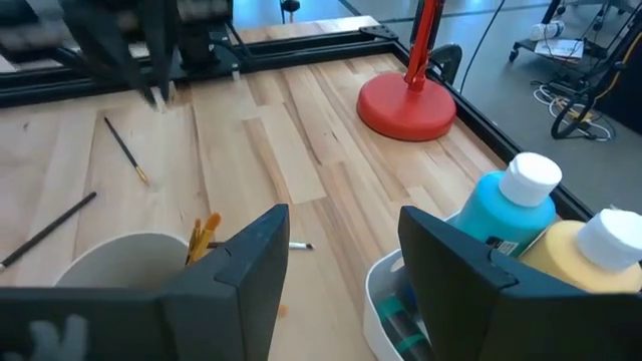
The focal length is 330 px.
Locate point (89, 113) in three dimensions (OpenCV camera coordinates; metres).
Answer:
(-0.337, -0.101, 0.476)

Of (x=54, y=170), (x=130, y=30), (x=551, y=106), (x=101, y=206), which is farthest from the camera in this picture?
(x=551, y=106)

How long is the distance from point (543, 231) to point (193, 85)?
51.9cm

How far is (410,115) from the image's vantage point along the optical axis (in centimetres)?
46.0

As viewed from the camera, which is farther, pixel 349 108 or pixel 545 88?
pixel 545 88

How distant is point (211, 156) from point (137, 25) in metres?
0.185

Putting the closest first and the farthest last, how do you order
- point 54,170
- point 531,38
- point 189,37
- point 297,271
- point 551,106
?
point 297,271 < point 54,170 < point 189,37 < point 551,106 < point 531,38

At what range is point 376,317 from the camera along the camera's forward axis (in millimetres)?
225

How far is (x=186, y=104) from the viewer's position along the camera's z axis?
50.1 cm

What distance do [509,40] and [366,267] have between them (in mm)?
3228

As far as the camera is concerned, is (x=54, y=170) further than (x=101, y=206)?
Yes

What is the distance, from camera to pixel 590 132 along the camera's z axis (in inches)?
76.87

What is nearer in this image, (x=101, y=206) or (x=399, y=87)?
(x=101, y=206)

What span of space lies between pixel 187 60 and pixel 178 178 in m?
0.240

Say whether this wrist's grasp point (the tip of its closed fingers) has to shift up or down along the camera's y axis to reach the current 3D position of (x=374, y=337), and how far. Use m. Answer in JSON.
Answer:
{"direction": "down", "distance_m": 0.102}

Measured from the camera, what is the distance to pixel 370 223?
365mm

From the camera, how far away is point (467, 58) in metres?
2.549

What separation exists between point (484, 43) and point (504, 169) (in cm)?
282.9

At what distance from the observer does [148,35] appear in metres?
0.252

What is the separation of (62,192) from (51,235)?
2.44 inches

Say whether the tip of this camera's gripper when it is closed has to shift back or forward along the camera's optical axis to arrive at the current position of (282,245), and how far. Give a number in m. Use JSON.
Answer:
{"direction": "back", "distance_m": 0.018}

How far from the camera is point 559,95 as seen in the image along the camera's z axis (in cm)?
217.8

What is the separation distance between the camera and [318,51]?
60.0 cm

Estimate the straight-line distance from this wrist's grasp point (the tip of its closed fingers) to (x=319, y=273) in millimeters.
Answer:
224

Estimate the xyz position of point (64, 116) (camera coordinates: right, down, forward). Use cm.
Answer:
(-37.0, -9.5, 47.0)

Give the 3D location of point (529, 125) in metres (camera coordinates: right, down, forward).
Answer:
(1.304, -0.347, 1.990)

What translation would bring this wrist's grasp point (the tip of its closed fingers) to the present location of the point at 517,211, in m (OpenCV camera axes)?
(0.114, 0.000, 0.092)
